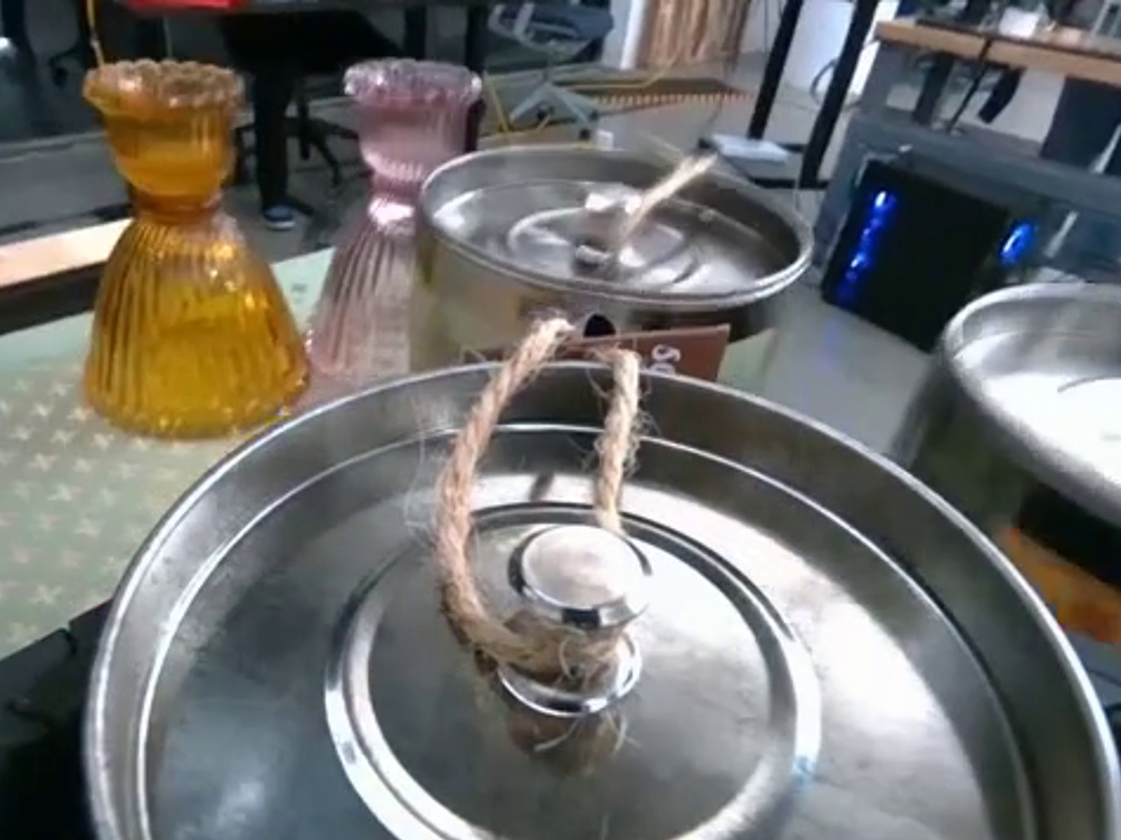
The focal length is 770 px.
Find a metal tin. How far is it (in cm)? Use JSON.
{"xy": [513, 204], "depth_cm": 15.5}
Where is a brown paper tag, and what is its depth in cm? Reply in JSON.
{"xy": [680, 352], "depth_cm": 12.2}
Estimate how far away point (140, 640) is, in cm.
7.0
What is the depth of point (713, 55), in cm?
453.8
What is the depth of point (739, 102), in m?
4.168
